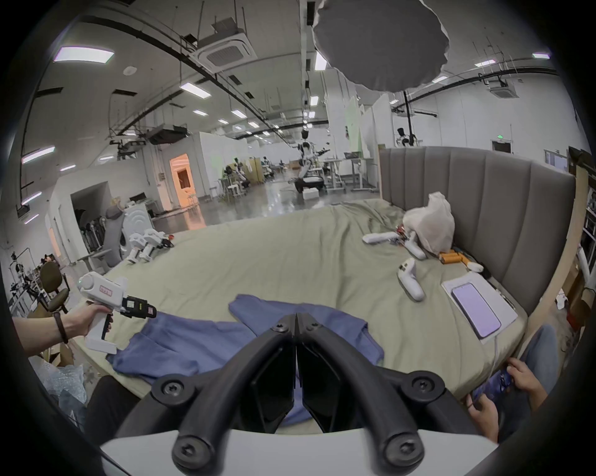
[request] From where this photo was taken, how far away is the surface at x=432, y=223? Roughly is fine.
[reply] 45 cm.
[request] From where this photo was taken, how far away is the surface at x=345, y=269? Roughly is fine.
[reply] 52 cm.
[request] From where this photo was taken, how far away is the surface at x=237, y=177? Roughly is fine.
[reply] 636 cm.
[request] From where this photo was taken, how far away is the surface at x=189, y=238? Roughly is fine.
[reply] 105 cm.
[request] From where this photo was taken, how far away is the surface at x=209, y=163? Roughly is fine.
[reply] 621 cm.
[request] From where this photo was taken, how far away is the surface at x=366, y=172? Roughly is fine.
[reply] 399 cm.
